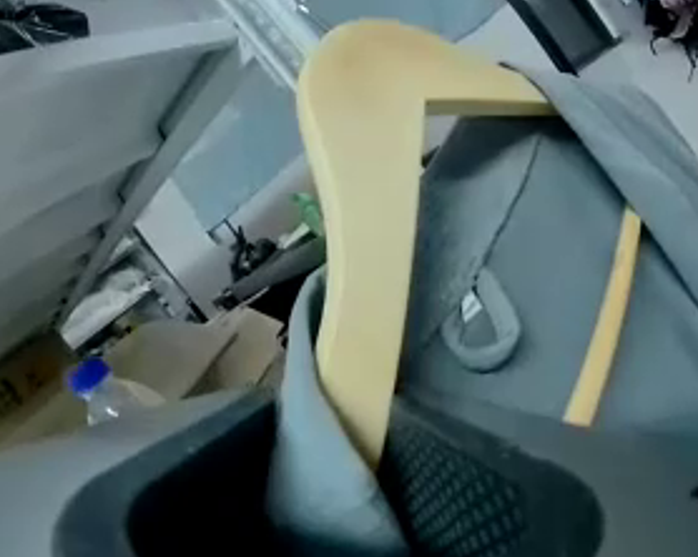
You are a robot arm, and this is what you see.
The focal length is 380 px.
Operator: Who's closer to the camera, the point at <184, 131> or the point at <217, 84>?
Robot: The point at <217, 84>.
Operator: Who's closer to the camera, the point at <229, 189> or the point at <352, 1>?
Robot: The point at <352, 1>.
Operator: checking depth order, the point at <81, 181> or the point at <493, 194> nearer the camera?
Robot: The point at <493, 194>.
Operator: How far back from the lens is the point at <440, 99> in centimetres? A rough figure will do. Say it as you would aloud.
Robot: Thirteen centimetres.
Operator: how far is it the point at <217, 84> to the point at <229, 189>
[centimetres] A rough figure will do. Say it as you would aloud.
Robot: One hundred seventy-seven centimetres.
